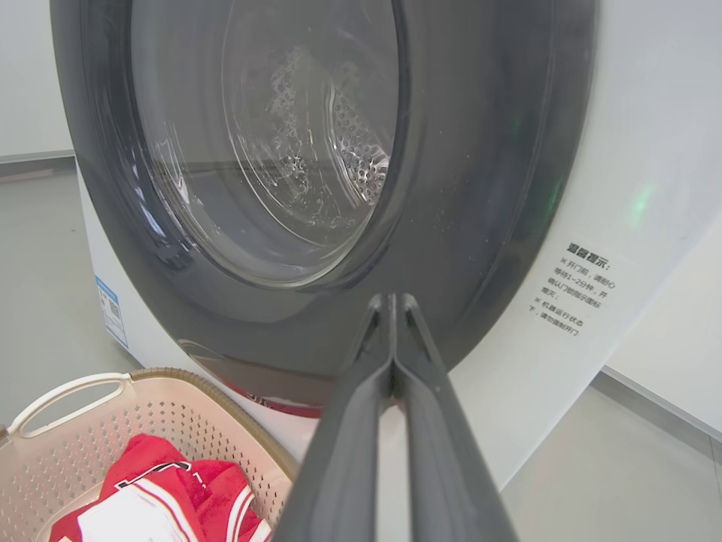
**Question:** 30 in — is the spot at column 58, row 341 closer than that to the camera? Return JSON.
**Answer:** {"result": true}

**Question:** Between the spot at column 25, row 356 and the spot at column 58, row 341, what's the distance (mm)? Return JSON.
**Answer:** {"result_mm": 44}

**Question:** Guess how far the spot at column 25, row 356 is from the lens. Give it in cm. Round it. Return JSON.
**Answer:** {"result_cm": 53}

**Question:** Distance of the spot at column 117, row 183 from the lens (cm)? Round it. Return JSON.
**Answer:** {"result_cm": 35}

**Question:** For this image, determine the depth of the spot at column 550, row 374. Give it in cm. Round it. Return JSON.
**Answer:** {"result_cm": 21}

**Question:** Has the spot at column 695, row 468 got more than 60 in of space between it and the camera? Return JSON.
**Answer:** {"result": false}

